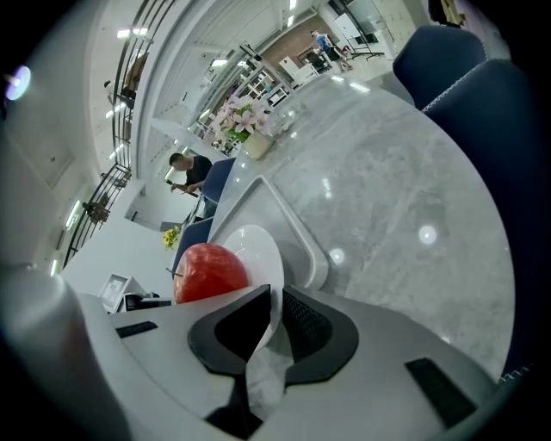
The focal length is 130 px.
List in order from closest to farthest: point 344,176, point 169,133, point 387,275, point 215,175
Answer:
point 387,275
point 344,176
point 215,175
point 169,133

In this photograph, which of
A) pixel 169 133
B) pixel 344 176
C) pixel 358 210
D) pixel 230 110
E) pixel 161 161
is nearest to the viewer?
pixel 358 210

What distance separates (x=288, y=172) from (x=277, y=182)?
33 millimetres

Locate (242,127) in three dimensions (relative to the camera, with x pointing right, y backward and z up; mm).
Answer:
(-96, -311, 272)

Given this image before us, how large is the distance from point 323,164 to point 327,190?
5.8cm

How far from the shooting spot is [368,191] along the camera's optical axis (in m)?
0.14

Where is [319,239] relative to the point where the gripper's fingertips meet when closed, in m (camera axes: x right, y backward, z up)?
(0.063, -0.055, 0.033)

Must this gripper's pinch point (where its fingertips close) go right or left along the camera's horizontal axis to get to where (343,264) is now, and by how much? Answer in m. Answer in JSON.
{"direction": "right", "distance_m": 0.079}

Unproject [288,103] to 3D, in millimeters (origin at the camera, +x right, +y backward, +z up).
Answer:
(63, -517, 603)

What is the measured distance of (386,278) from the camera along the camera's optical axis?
9.3cm

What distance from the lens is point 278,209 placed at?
22.6 centimetres

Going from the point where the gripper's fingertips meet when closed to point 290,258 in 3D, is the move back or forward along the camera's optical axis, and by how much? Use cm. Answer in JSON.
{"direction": "forward", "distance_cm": 6.4}

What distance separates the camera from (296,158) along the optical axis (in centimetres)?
26.7

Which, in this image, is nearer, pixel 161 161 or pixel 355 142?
pixel 355 142

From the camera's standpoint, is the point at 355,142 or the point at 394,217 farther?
the point at 355,142

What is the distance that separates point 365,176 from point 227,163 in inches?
32.11

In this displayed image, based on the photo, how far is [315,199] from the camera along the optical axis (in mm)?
190

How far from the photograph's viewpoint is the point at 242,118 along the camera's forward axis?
29.7 centimetres

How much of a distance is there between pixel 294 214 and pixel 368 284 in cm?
12.7

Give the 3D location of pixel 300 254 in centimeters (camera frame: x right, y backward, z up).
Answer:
(3.1, -16.1, -4.0)

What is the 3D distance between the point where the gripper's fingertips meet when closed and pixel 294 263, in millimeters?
65

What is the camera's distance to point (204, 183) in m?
0.70

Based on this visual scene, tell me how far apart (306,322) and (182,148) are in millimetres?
6135

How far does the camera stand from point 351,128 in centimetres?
18.5

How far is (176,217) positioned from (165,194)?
970 millimetres

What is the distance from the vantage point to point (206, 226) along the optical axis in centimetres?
59.7

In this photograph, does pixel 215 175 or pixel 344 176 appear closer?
pixel 344 176
